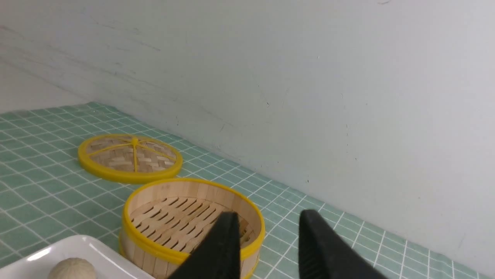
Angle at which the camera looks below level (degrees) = 19
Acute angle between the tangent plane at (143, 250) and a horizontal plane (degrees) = 89
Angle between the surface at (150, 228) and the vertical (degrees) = 84
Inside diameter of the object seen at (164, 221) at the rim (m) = 0.217
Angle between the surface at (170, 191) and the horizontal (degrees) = 72
